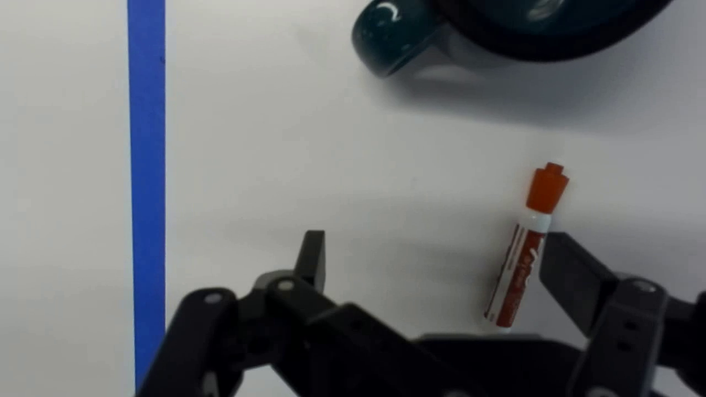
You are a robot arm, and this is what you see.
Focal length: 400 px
Point 480,261 lies at roughly 26.0 centimeters from the camera.
The marker at 518,265 is at a depth of 24.9 centimeters.
The vector from point 618,237 to the marker at 518,265 has a length of 6.3 centimeters.
Point 643,80 lies at a distance from point 218,122 of about 24.9 centimeters.
From where the picture was taken, point 218,122 is about 25.4 centimeters away.
From the look of it, point 1,321 is 30.8 centimeters from the camera.
